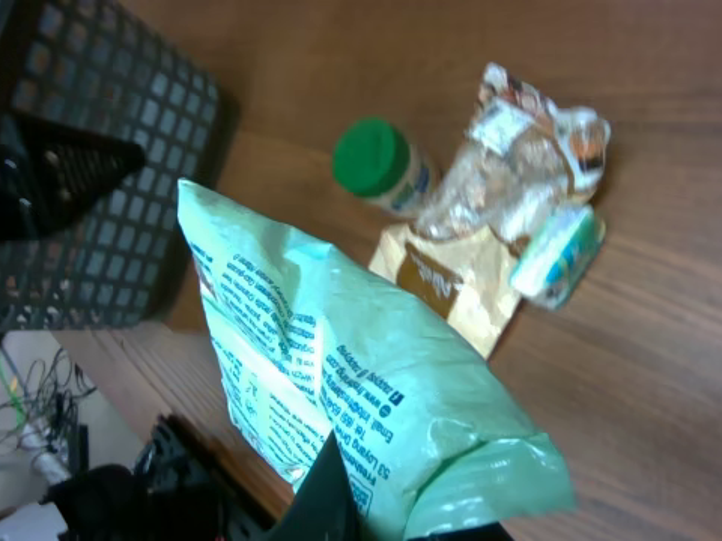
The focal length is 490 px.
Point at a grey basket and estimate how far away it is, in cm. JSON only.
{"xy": [59, 59], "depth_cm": 46.1}
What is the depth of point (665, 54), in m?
0.37
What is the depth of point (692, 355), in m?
0.32
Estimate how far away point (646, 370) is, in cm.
33.3
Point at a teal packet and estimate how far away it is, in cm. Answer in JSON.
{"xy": [346, 361], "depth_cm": 7.9}
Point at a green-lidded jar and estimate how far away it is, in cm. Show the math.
Pixel: (382, 170)
Edges: (340, 138), (427, 194)
Apparent size = √((427 − 340)² + (194 − 138)²) = 103 px
Physical size ≈ 8.9 cm
Distance from the camera = focal length × physical size / apparent size = 490 × 8.9 / 103 = 42.3 cm
